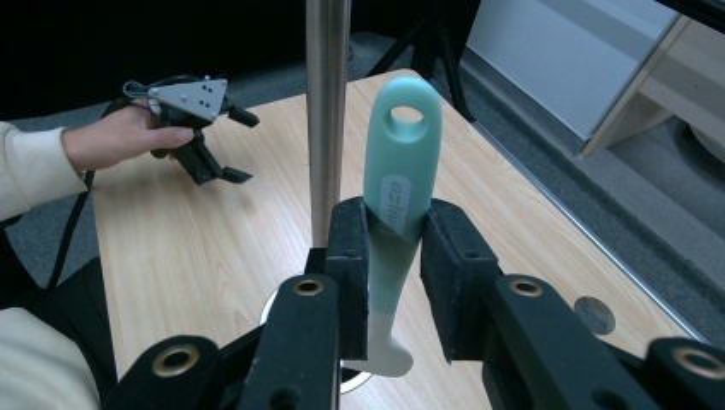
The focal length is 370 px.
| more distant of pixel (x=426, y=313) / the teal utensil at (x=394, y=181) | pixel (x=426, y=313) |
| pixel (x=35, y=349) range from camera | 40.9 centimetres |
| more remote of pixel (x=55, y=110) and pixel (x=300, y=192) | pixel (x=55, y=110) |
